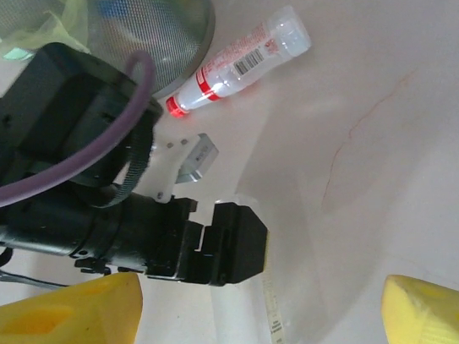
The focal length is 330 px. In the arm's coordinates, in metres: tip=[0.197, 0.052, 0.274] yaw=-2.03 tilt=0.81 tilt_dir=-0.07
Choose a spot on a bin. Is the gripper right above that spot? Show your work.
Bin: at (150, 20)
Going straight down, the gripper lands at: (360, 271)
Offset right in the image: about -0.201 m
Offset up in the image: about 0.276 m
Image right, in the arm's axes = (cos(yaw), sin(yaw)) = (cos(-2.03), sin(-2.03)) = (-0.443, -0.896)
Image up, in the arm's axes = (-sin(yaw), cos(yaw)) = (0.896, -0.443)
Move = offset right * image right + offset up * image up = -0.201 * (-0.443, -0.896) + 0.276 * (0.896, -0.443) = (0.336, 0.058) m
New position = tip + move = (0.197, 0.052) + (0.336, 0.058) = (0.533, 0.110) m
Distance to move = sqrt(0.336^2 + 0.058^2) = 0.341 m
Lined up (within 0.02 m)? 0.341 >= 0.02, so no
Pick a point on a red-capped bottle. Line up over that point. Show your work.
Red-capped bottle: at (243, 57)
Going straight down, the gripper lands at: (360, 271)
Offset right in the image: about -0.108 m
Offset up in the image: about 0.238 m
Image right, in the arm's axes = (cos(yaw), sin(yaw)) = (cos(-2.03), sin(-2.03)) = (-0.443, -0.896)
Image up, in the arm's axes = (-sin(yaw), cos(yaw)) = (0.896, -0.443)
Move = offset right * image right + offset up * image up = -0.108 * (-0.443, -0.896) + 0.238 * (0.896, -0.443) = (0.261, -0.009) m
New position = tip + move = (0.197, 0.052) + (0.261, -0.009) = (0.458, 0.043) m
Distance to move = sqrt(0.261^2 + (-0.009)^2) = 0.261 m
Lined up already (within 0.02 m)? 0.261 >= 0.02, so no
